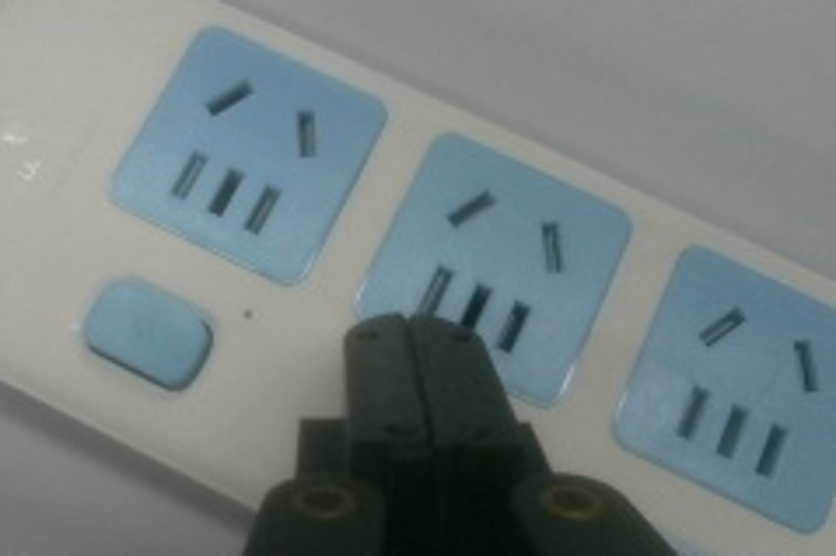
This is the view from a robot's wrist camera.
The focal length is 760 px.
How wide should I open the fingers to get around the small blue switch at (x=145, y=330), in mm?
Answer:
12 mm, roughly.
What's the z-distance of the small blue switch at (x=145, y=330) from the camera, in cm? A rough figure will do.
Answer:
11 cm, roughly.
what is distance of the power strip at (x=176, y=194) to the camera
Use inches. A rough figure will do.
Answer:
Approximately 5 in.
